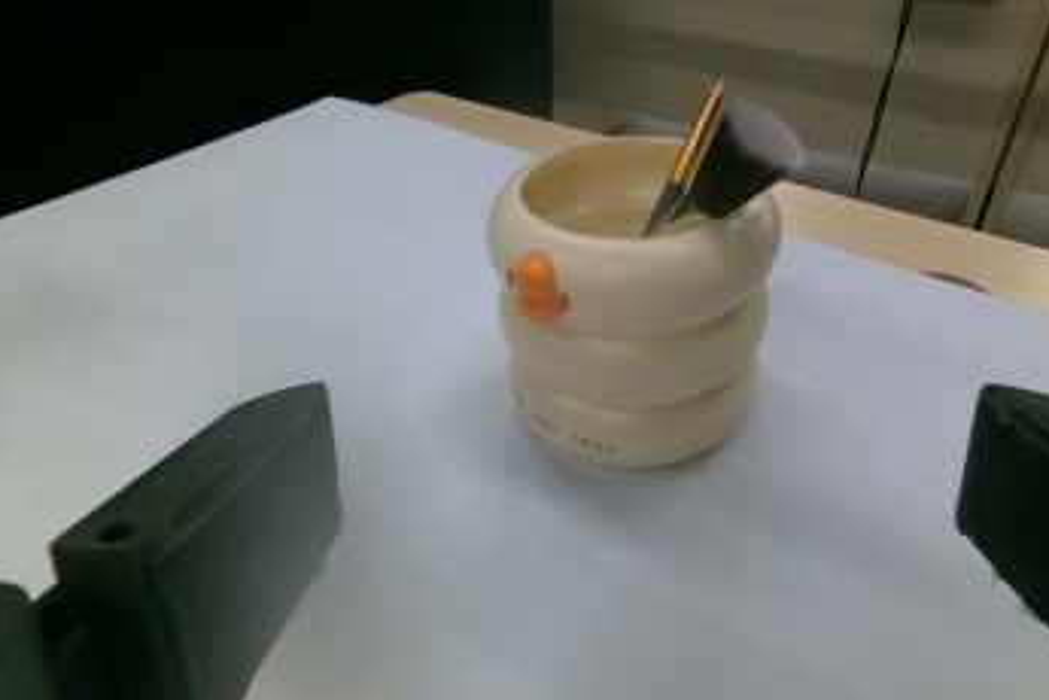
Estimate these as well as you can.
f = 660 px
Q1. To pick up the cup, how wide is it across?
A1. 3.6 in

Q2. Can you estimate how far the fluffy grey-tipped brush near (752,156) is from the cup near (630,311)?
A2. 2.2 in

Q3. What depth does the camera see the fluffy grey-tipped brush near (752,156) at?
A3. 7.1 in

